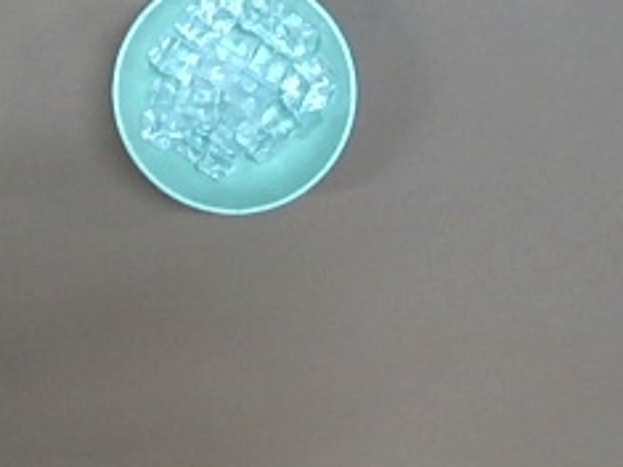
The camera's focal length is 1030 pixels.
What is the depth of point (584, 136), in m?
0.616
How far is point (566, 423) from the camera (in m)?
0.662
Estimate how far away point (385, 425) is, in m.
0.666
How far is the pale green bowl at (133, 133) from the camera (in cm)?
57.0
